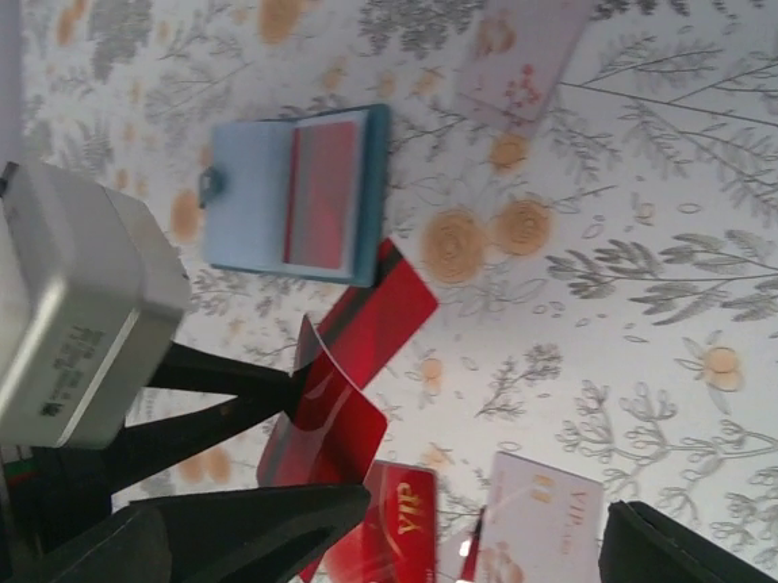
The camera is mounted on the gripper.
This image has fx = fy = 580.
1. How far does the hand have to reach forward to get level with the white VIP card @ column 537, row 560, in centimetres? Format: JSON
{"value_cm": 13.0}
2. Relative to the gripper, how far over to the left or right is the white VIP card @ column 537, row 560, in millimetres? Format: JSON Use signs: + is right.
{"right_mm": 69}
